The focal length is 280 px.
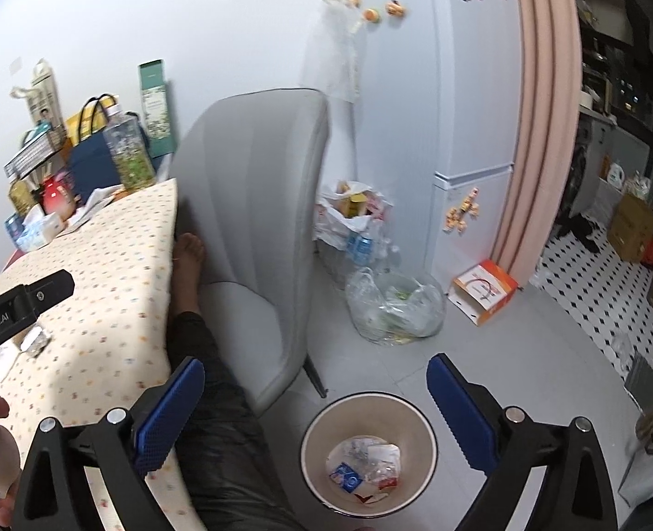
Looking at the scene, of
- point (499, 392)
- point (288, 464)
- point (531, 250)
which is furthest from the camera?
point (531, 250)

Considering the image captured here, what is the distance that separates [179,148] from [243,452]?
65.6 centimetres

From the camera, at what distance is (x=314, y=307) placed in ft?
3.95

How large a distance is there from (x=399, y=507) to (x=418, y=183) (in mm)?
908

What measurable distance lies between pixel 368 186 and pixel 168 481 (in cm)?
121.5

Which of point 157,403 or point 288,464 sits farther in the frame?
point 288,464

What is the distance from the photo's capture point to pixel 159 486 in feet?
0.46

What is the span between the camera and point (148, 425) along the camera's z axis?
0.193 ft

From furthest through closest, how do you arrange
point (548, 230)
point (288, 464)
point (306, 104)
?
point (548, 230)
point (288, 464)
point (306, 104)

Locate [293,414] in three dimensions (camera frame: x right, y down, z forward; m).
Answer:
(-0.105, 0.491, 0.839)

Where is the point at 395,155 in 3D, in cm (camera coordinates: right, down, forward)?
(25.2, -39.9, 95.3)

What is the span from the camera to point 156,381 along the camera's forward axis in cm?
22.1

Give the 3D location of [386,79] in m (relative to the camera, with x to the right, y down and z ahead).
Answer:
(0.209, -0.631, 0.793)

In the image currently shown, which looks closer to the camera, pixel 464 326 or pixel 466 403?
pixel 466 403

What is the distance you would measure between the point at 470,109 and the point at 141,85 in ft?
3.42

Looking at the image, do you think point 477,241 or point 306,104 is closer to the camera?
point 306,104

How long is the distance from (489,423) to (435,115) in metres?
0.85

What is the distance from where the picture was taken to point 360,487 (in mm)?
519

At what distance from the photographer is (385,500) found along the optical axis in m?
0.46

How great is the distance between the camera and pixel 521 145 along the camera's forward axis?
0.83 metres

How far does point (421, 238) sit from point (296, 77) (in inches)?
30.97

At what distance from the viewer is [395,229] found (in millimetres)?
1144

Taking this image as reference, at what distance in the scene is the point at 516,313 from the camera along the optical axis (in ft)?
3.49
